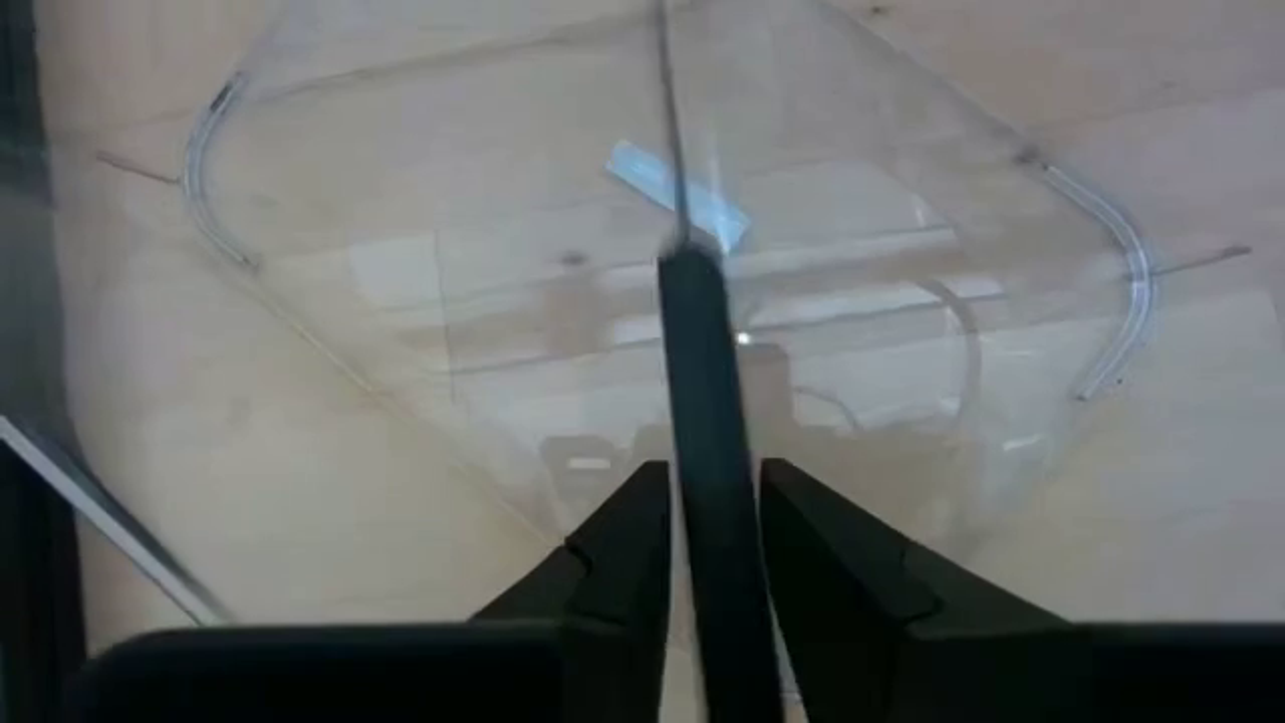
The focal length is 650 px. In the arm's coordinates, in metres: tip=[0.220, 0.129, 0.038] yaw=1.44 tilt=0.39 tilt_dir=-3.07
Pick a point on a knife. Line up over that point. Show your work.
Knife: at (701, 434)
Spot straight below the gripper: (708, 483)
Offset right in the picture ~ -0.001 m
Offset up in the picture ~ 0.008 m
Picture right, in the arm's axes = (cos(yaw), sin(yaw)) = (cos(1.44), sin(1.44)) = (0.130, 0.991)
Picture up, in the arm's axes = (-sin(yaw), cos(yaw)) = (-0.991, 0.130)
Move = offset right * picture right + offset up * picture up = -0.001 * (0.130, 0.991) + 0.008 * (-0.991, 0.130) = (-0.008, 0.000) m
Goal = tip + move = (0.220, 0.129) + (-0.008, 0.000) = (0.212, 0.129) m
Distance to move = sqrt((-0.008)**2 + 0.000**2) = 0.008 m
Lined up before moving (within 0.02 m)? 0.008 < 0.02, so yes
